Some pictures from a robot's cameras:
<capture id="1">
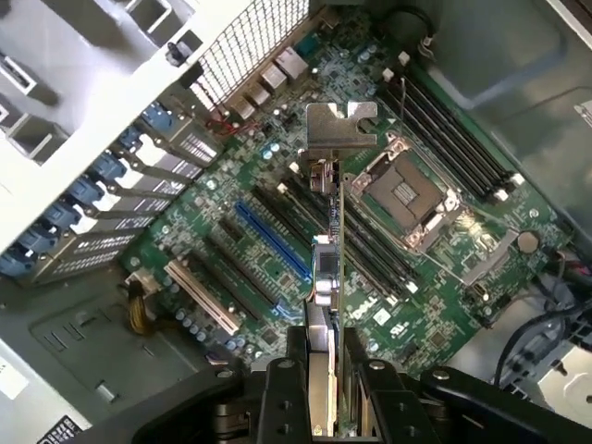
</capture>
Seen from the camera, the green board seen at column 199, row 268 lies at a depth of 0.33 m.
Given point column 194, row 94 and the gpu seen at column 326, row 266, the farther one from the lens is point column 194, row 94.
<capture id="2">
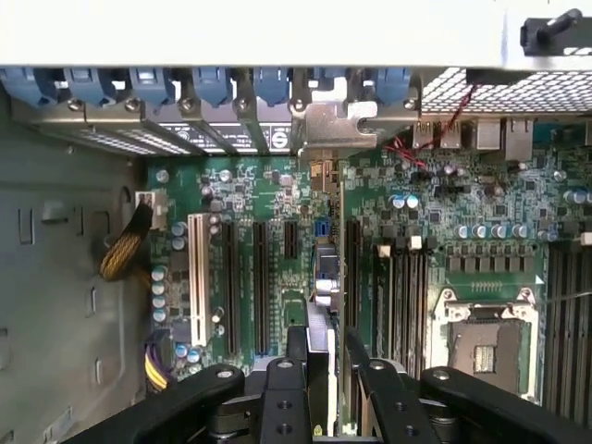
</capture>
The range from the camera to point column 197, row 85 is 0.12 m.
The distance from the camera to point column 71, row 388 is 0.17 m.
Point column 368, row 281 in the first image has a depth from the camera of 0.33 m.
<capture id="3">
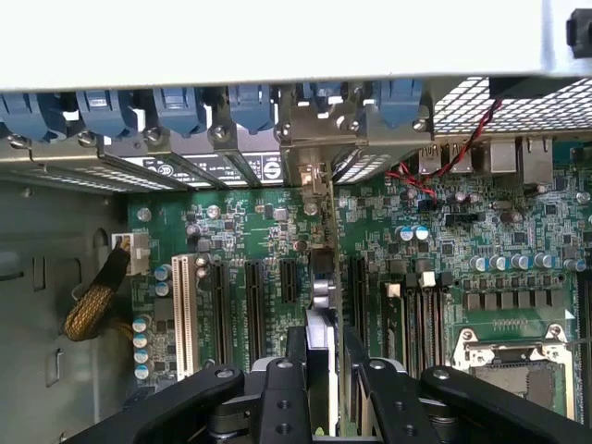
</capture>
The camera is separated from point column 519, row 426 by 0.08 m.
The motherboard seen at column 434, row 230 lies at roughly 0.22 m from the camera.
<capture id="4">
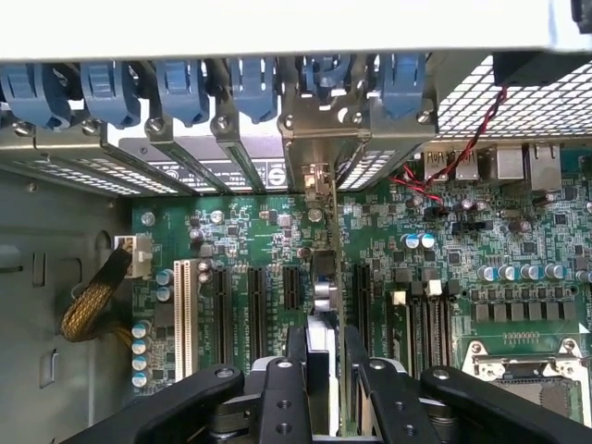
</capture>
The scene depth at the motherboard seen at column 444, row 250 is 0.22 m.
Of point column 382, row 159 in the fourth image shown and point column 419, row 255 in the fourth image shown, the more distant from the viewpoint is point column 419, row 255 in the fourth image shown.
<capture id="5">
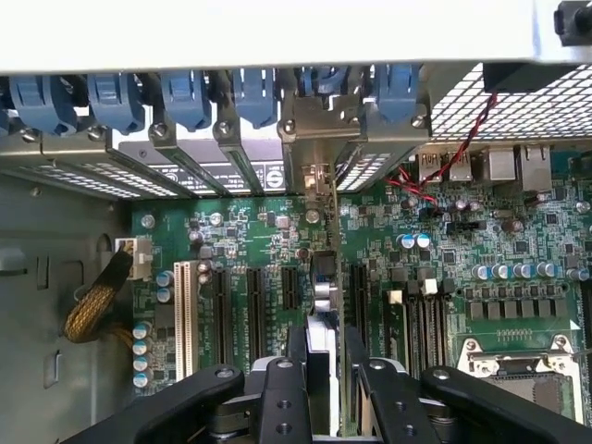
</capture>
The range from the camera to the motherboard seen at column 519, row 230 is 0.22 m.
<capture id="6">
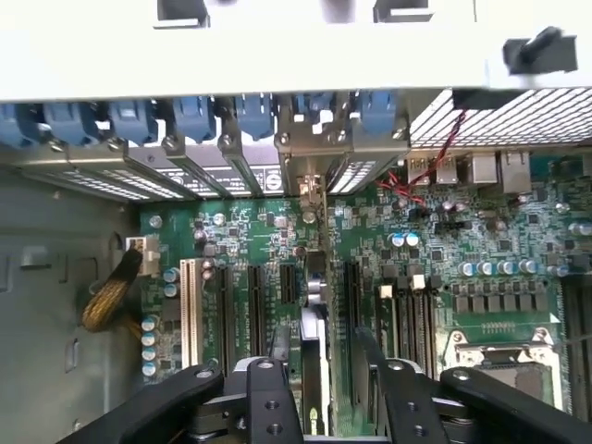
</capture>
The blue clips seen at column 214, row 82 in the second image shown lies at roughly 0.12 m from the camera.
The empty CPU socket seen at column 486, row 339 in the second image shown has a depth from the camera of 0.25 m.
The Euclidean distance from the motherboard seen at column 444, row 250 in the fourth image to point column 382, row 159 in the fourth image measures 0.10 m.
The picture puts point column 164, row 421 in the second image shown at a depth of 0.08 m.
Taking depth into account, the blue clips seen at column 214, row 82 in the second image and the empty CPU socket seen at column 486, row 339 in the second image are 0.24 m apart.
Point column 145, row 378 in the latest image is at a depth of 0.23 m.
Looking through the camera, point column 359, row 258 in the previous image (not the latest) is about 0.22 m away.
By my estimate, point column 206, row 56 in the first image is 0.22 m from the camera.
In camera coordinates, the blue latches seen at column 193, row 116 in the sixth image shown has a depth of 0.12 m.
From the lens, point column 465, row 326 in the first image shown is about 0.34 m away.
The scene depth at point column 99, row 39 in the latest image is 0.09 m.
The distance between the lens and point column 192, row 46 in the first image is 0.18 m.
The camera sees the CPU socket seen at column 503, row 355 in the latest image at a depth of 0.23 m.
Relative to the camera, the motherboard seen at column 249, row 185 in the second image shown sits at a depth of 0.24 m.
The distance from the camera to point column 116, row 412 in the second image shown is 0.21 m.
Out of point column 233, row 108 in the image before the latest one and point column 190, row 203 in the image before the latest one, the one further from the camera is point column 190, row 203 in the image before the latest one.
